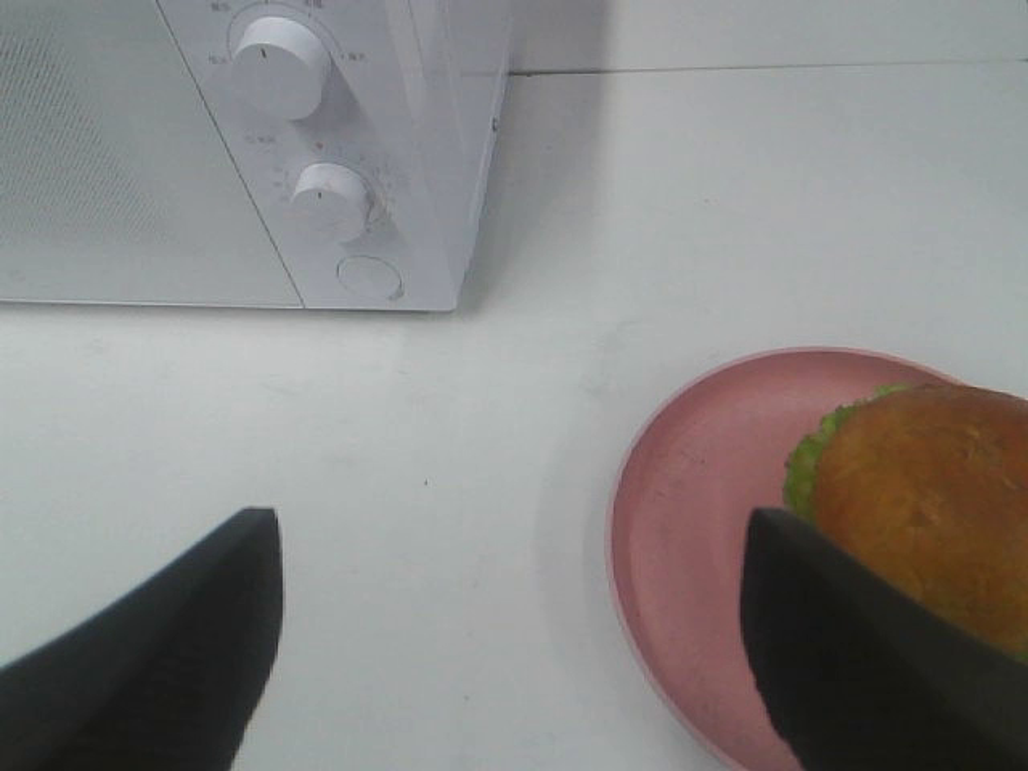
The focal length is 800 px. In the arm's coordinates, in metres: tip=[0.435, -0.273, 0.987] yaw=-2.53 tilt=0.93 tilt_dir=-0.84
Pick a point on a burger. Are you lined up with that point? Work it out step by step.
Burger: pixel (932, 500)
Where the gripper would land if lowered straight down: (598, 752)
Offset right in the picture: about 0.122 m
Offset up in the picture: about 0.066 m
Picture right, in the arm's axes = (cos(yaw), sin(yaw)) = (cos(-2.53), sin(-2.53)) = (-0.819, -0.574)
Picture up, in the arm's axes = (-sin(yaw), cos(yaw)) = (0.574, -0.819)
Move = offset right * picture right + offset up * picture up = 0.122 * (-0.819, -0.574) + 0.066 * (0.574, -0.819) = (-0.062, -0.124) m
Goal = tip + move = (0.435, -0.273) + (-0.062, -0.124) = (0.373, -0.397) m
Length of the move = sqrt((-0.062)^2 + (-0.124)^2) = 0.139 m
Lined up (within 0.02 m)? 0.139 >= 0.02, so no
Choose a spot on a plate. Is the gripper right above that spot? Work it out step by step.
Plate: pixel (707, 481)
Where the gripper would land if lowered straight down: (598, 752)
Offset right in the picture: about 0.060 m
Offset up in the picture: about 0.118 m
Picture right, in the arm's axes = (cos(yaw), sin(yaw)) = (cos(-2.53), sin(-2.53)) = (-0.819, -0.574)
Picture up, in the arm's axes = (-sin(yaw), cos(yaw)) = (0.574, -0.819)
Move = offset right * picture right + offset up * picture up = 0.060 * (-0.819, -0.574) + 0.118 * (0.574, -0.819) = (0.019, -0.131) m
Goal = tip + move = (0.435, -0.273) + (0.019, -0.131) = (0.454, -0.404) m
Length of the move = sqrt(0.019^2 + (-0.131)^2) = 0.132 m
Lined up (within 0.02 m)? 0.132 >= 0.02, so no
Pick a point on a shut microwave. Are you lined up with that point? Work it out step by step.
Shut microwave: pixel (426, 129)
Where the gripper would land if lowered straight down: (598, 752)
Offset right in the picture: about -0.059 m
Offset up in the picture: about 0.252 m
Picture right, in the arm's axes = (cos(yaw), sin(yaw)) = (cos(-2.53), sin(-2.53)) = (-0.819, -0.574)
Picture up, in the arm's axes = (-sin(yaw), cos(yaw)) = (0.574, -0.819)
Move = offset right * picture right + offset up * picture up = -0.059 * (-0.819, -0.574) + 0.252 * (0.574, -0.819) = (0.193, -0.173) m
Goal = tip + move = (0.435, -0.273) + (0.193, -0.173) = (0.628, -0.446) m
Length of the move = sqrt(0.193^2 + (-0.173)^2) = 0.259 m
Lined up (within 0.02 m)? 0.259 >= 0.02, so no
